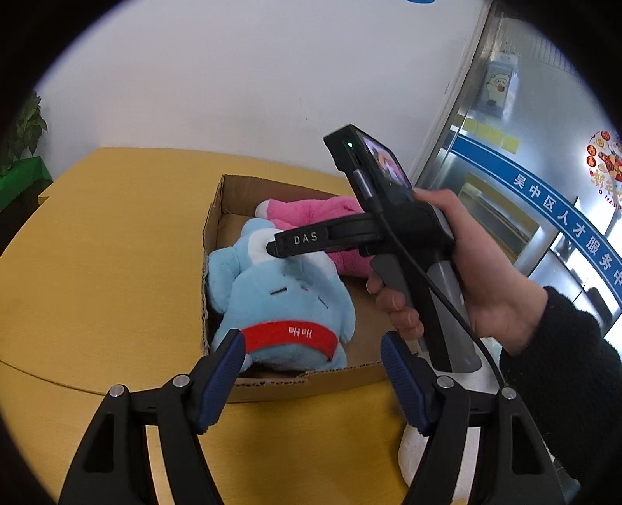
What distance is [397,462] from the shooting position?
185 millimetres

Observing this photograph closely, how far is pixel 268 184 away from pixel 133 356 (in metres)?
0.343

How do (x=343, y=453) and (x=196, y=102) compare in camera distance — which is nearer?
(x=343, y=453)

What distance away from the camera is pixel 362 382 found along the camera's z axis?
0.232 meters

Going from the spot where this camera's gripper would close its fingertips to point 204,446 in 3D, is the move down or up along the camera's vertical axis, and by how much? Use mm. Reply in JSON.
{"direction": "down", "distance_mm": 120}

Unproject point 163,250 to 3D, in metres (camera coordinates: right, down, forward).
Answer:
(-0.219, -0.028, 0.306)

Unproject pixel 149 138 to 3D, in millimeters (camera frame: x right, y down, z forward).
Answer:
(-549, -442, 580)

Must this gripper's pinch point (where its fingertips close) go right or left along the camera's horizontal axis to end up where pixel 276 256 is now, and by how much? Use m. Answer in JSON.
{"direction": "left", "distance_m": 0.031}

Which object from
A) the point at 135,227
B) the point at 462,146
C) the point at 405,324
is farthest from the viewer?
the point at 462,146

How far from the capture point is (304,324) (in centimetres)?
19.5

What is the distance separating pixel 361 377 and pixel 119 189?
56.7cm

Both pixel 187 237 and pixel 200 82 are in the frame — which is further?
pixel 200 82

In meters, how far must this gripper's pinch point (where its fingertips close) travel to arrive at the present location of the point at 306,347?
0.070

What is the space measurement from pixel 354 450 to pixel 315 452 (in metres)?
0.042

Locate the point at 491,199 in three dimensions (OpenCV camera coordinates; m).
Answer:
(0.731, -0.283, 0.741)

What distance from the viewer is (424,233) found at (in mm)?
134

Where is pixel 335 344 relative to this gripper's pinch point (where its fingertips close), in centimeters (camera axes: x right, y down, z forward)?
(2.2, 3.4, 8.2)

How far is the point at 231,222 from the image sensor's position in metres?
0.401

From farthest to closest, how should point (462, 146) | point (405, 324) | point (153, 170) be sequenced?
point (462, 146), point (153, 170), point (405, 324)

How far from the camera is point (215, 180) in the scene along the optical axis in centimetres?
53.5

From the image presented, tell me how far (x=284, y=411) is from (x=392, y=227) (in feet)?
0.631

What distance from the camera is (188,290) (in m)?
0.273

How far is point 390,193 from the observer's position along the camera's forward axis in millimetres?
153

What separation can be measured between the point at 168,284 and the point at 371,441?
0.991ft

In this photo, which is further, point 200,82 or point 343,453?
point 200,82

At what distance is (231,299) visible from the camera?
19.7 cm

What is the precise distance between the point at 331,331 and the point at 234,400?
0.360ft
